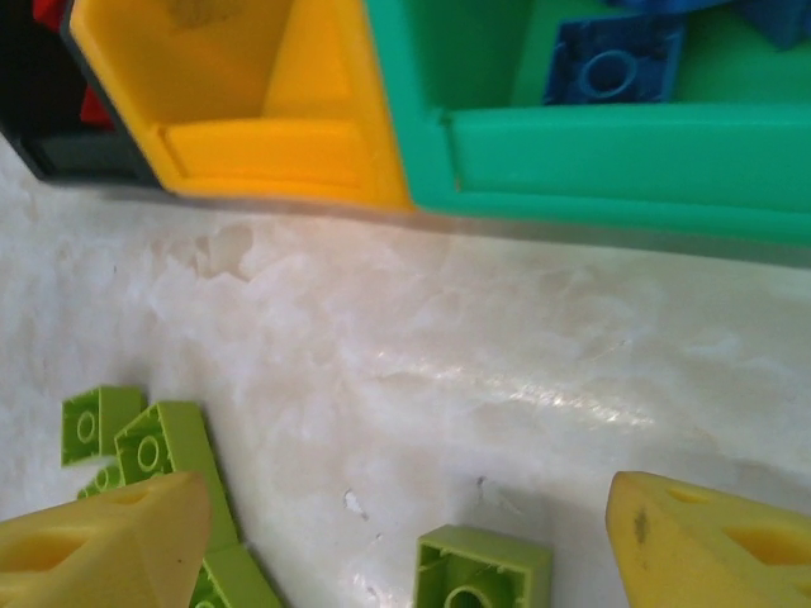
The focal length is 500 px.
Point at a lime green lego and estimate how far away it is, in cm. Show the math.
Position in the image: (469, 566)
Edge pixels: (418, 566), (551, 566)
Span in pixels = 551 − 418 = 133 px
Real span ≈ 3.6 cm
Depth = focal length × real span ÷ span in pixels = 500 × 3.6 ÷ 133 = 13.5 cm
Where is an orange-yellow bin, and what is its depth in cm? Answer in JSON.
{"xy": [246, 98], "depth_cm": 22.0}
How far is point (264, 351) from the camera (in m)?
0.208
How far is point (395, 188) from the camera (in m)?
0.144
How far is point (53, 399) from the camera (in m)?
0.283
